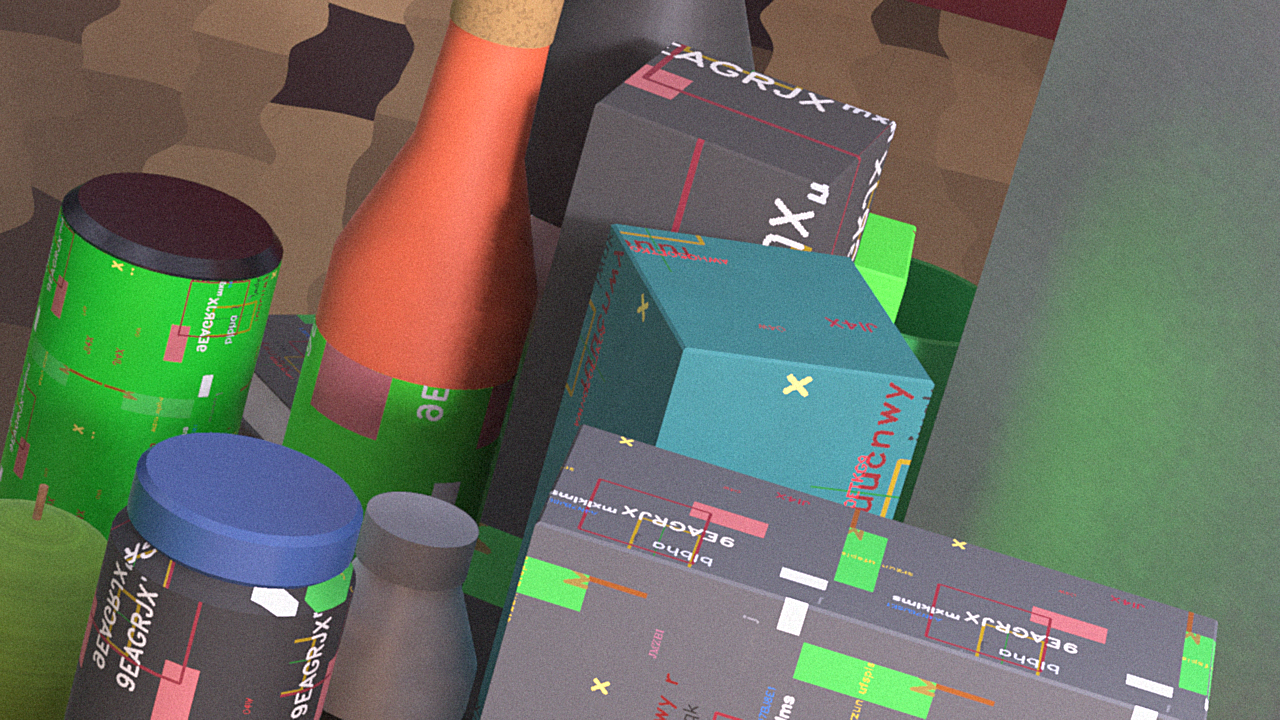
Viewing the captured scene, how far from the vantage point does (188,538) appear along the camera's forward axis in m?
1.233

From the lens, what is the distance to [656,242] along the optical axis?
1.314 metres

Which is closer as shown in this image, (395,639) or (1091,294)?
(395,639)

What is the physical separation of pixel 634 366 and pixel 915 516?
0.836 ft

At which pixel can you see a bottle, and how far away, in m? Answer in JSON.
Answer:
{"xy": [407, 615], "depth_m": 1.301}

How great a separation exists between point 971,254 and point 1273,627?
23.86 inches

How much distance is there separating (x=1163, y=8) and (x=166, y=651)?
362mm

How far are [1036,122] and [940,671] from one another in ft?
1.120

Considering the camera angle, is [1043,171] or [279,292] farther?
[279,292]

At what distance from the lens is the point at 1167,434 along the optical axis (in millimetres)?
1403

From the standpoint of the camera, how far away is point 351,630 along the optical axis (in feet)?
4.275

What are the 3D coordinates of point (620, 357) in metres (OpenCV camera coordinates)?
(-0.005, -0.001, 1.299)

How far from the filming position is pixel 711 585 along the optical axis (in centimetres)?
116.9

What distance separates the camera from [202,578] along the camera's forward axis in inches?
48.70

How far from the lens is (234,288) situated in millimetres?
1439

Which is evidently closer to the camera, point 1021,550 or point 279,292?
point 1021,550

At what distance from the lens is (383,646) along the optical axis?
1.301m

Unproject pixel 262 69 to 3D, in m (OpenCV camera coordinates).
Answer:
(-0.145, -0.112, 1.928)

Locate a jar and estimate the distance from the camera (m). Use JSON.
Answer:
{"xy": [220, 586], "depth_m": 1.236}
